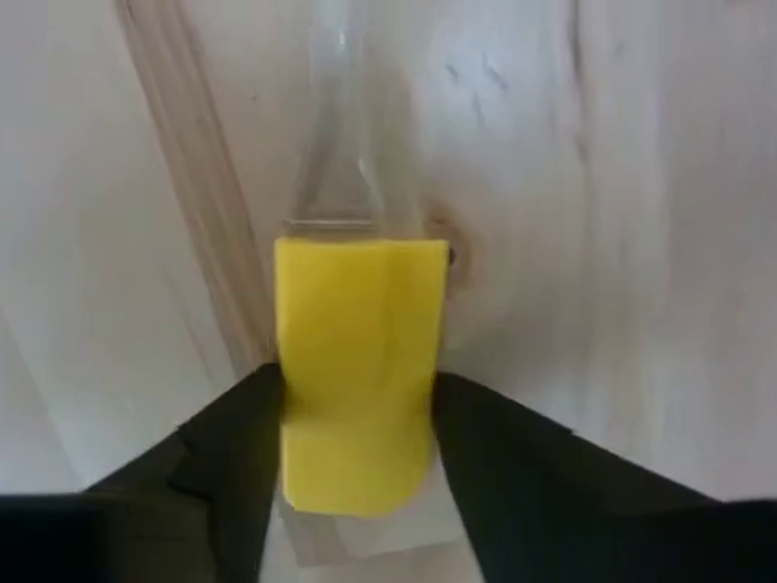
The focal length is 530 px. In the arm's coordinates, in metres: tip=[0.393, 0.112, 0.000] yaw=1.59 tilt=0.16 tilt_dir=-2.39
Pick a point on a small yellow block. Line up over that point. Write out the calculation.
Small yellow block: at (356, 342)
Going straight down, the gripper lands at: (360, 388)
Offset right in the image ≈ -0.001 m
Offset up in the image ≈ 0.014 m
Image right, in the arm's axes = (cos(yaw), sin(yaw)) = (cos(1.59), sin(1.59)) = (-0.019, 1.000)
Image up, in the arm's axes = (-sin(yaw), cos(yaw)) = (-1.000, -0.019)
Move = offset right * image right + offset up * image up = -0.001 * (-0.019, 1.000) + 0.014 * (-1.000, -0.019) = (-0.014, -0.001) m
Goal = tip + move = (0.393, 0.112) + (-0.014, -0.001) = (0.379, 0.111) m
Length of the move = sqrt((-0.014)^2 + (-0.001)^2) = 0.014 m
Lined up already (within 0.02 m)? 0.014 < 0.02, so yes
